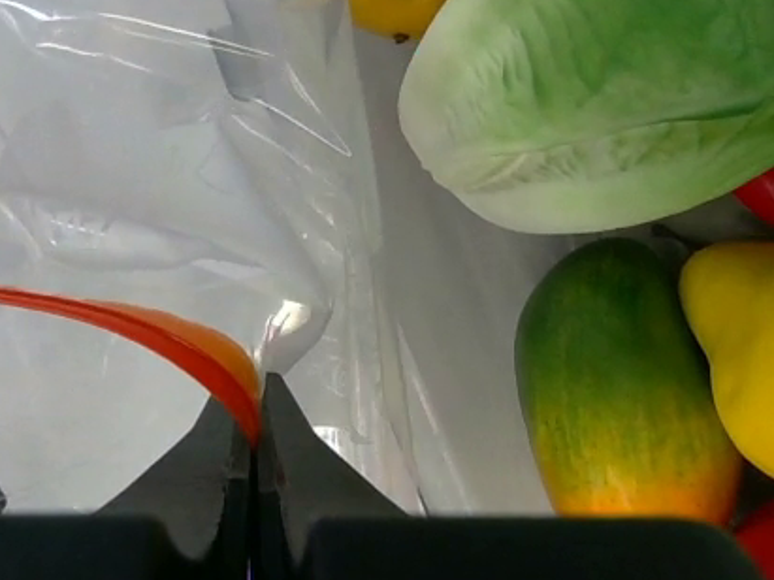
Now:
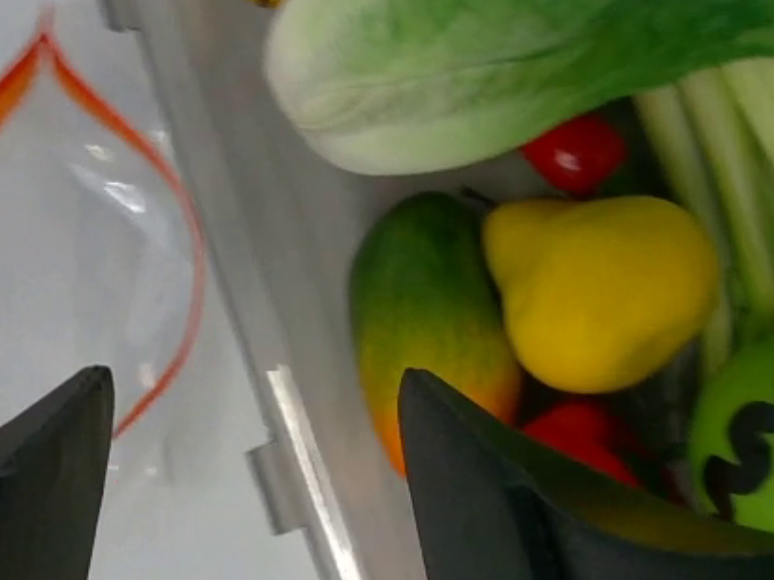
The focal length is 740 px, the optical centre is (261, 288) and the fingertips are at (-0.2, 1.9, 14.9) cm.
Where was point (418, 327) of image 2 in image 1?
[601, 409]
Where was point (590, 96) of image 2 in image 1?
out of view
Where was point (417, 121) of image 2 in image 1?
[580, 180]
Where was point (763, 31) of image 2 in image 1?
out of view
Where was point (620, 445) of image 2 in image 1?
out of view
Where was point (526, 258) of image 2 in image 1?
[738, 328]
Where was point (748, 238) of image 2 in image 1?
out of view
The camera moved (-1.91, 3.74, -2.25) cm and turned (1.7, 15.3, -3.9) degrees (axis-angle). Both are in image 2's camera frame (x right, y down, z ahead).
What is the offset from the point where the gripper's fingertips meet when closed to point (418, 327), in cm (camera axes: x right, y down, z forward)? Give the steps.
Match in image 1: (601, 409)
Lens distortion: small
Without the rotation = (601, 409) rotated by (-1.7, -15.3, 3.9) degrees = (376, 436)
Parallax in y = 436 - 327 = 109 px
Pixels from centre = 436 - 288 = 148 px
Depth = (focal length × move down - pixels from centre × move ahead) / parallax = (740 × 3.74 - 148 × (-2.25)) / 109 = (2767.6 - (-333)) / 109 = 3100.6 / 109 = 28.4 cm
Right of the camera = (x - centre x) × depth / focal length = (418 - 261) × 28.4 / 740 = 6.0 cm
Down from the camera = (y - centre y) × depth / focal length = (327 - 288) × 28.4 / 740 = 1.5 cm
Offset = (right, down, depth) - fingertips = (6.0, 1.5, 28.4) - (-0.2, 1.9, 14.9) = (6.2, -0.4, 13.5) cm
Between the fingers? no
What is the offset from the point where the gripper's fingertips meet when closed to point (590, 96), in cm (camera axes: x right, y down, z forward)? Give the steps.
Match in image 1: out of view, so can't triangulate
Depth ≈ 22.9 cm
Right of the camera = (x - centre x) × depth / focal length = (590 - 261) × 22.9 / 740 = 10.2 cm
Down from the camera = (y - centre y) × depth / focal length = (96 - 288) × 22.9 / 740 = -5.9 cm
Offset = (right, down, depth) - fingertips = (10.2, -5.9, 22.9) - (-0.2, 1.9, 14.9) = (10.4, -7.8, 8.0) cm
Between the fingers? no
